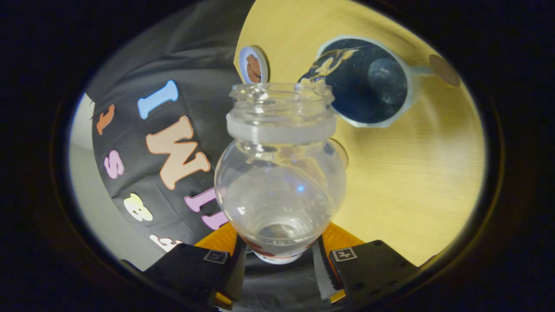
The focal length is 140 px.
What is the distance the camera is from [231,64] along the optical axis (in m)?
0.599

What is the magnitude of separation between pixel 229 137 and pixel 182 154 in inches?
11.03

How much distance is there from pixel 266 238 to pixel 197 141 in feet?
2.430

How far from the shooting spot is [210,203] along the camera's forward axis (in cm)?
70.8

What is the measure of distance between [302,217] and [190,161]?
0.757 meters

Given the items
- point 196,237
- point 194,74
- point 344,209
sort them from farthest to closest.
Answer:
point 196,237, point 194,74, point 344,209

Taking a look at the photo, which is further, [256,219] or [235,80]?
[235,80]

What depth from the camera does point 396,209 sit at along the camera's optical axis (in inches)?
7.64

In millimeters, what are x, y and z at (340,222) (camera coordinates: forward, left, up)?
(461, -226, -268)

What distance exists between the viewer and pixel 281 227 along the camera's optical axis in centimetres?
6.6

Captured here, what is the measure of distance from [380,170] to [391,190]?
51mm

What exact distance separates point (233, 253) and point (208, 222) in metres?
0.840

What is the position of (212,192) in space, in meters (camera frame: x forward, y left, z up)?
(0.706, 0.382, -0.197)

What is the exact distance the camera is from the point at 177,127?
0.591 m

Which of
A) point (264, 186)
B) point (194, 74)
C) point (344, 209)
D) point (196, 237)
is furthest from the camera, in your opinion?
point (196, 237)

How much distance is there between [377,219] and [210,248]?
1.164ft

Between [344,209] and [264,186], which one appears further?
[344,209]

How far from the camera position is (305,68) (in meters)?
0.233

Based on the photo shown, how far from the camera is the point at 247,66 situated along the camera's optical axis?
1.258 feet

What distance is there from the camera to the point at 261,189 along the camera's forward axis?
2.55 inches

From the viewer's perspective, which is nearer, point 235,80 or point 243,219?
point 243,219

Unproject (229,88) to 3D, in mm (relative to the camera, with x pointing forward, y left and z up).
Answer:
(648, 284, 466)

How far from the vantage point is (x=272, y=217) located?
0.065 m
